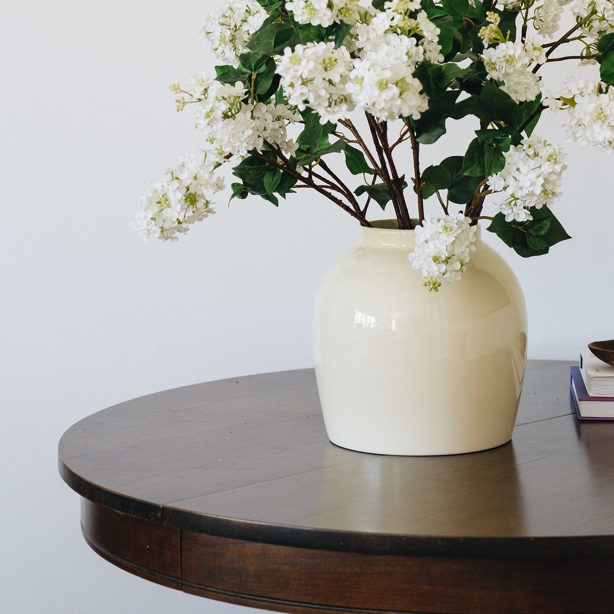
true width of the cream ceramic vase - 0.9 ft.
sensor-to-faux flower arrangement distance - 5.0 ft.
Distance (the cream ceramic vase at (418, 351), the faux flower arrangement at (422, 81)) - 1.0 ft.
